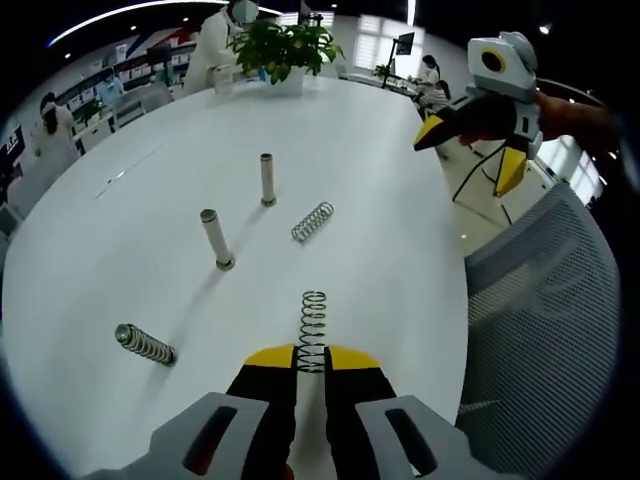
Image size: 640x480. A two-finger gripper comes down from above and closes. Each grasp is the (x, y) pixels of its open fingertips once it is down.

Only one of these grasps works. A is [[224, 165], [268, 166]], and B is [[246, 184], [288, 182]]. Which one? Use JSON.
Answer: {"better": "B", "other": "misses"}

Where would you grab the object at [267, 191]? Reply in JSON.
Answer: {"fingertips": [[246, 181], [288, 183]]}

